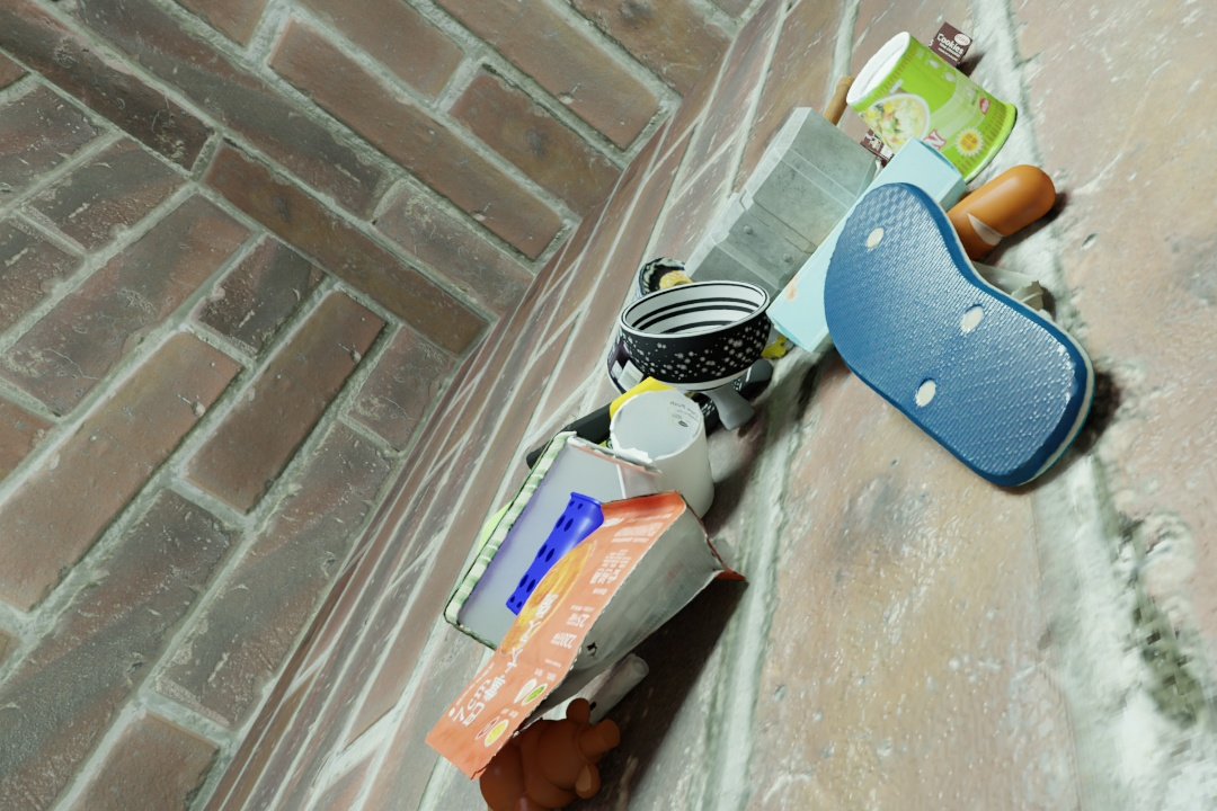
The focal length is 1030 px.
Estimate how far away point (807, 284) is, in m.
0.94
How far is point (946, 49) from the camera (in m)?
0.97
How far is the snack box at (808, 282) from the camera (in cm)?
79.3
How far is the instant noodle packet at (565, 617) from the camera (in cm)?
72.9
